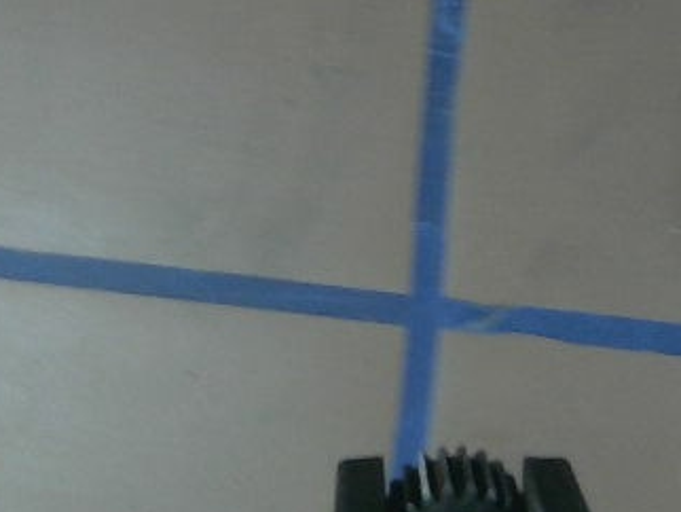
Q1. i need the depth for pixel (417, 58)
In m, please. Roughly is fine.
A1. 0.28 meters

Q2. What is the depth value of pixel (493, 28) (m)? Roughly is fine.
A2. 0.28 meters

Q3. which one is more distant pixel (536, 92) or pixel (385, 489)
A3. pixel (536, 92)

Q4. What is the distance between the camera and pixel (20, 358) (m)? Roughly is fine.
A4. 0.31 meters

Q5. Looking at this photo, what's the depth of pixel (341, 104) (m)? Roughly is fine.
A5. 0.29 meters

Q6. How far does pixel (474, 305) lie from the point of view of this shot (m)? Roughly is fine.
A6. 0.30 meters

